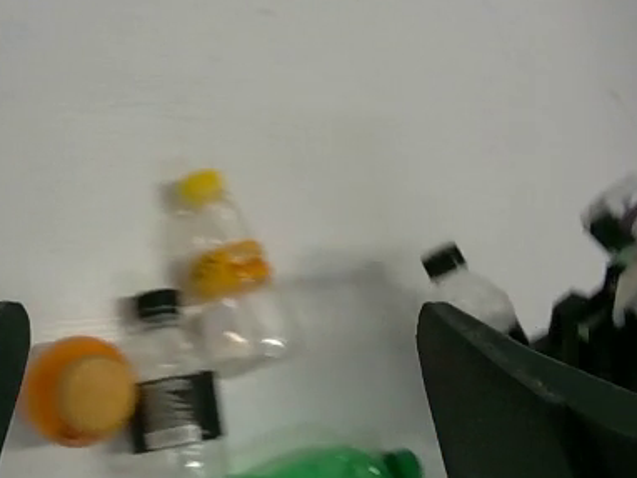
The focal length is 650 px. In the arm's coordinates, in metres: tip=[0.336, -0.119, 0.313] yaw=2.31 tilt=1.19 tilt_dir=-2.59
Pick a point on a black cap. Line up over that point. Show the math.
Black cap: pixel (444, 260)
Going straight down, the gripper lands at: (73, 371)
Gap right in the image ≈ 0.275 m
Gap up in the image ≈ 0.093 m
Image right, in the arm's axes = (cos(yaw), sin(yaw)) = (cos(2.31), sin(2.31)) = (-0.674, 0.739)
Image up, in the arm's axes = (-sin(yaw), cos(yaw)) = (-0.739, -0.674)
Move = gap right × image right + gap up × image up = 0.275 × (-0.674, 0.739) + 0.093 × (-0.739, -0.674) = (-0.254, 0.141) m
Goal = tip + move = (0.336, -0.119) + (-0.254, 0.141) = (0.082, 0.022) m
Length of the move = √((-0.254)² + 0.141²) = 0.291 m
Lined up before moving (within 0.02 m)? 0.291 ≥ 0.02, so no
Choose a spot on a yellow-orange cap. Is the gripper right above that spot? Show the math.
Yellow-orange cap: pixel (199, 189)
Going straight down, the gripper lands at: (73, 371)
Gap right in the image ≈ 0.090 m
Gap up in the image ≈ 0.133 m
Image right, in the arm's axes = (cos(yaw), sin(yaw)) = (cos(2.31), sin(2.31)) = (-0.674, 0.739)
Image up, in the arm's axes = (-sin(yaw), cos(yaw)) = (-0.739, -0.674)
Move = gap right × image right + gap up × image up = 0.090 × (-0.674, 0.739) + 0.133 × (-0.739, -0.674) = (-0.159, -0.023) m
Goal = tip + move = (0.336, -0.119) + (-0.159, -0.023) = (0.177, -0.142) m
Length of the move = √((-0.159)² + (-0.023)²) = 0.161 m
Lined up (within 0.02 m)? 0.161 ≥ 0.02, so no
